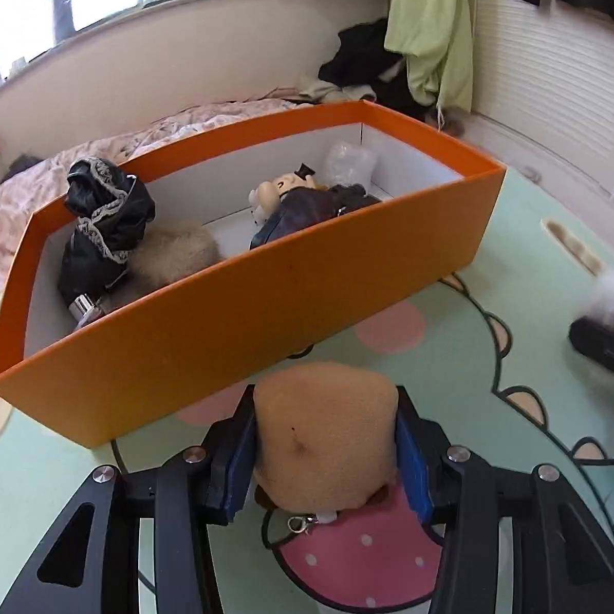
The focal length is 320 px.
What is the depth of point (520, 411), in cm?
12.1
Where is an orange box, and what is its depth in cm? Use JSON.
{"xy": [220, 324], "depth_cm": 9.8}
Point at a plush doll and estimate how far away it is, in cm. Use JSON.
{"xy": [263, 200], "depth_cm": 17.2}
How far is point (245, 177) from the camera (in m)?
0.19
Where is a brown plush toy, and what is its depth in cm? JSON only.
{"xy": [326, 420], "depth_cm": 9.4}
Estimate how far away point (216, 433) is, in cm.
8.8
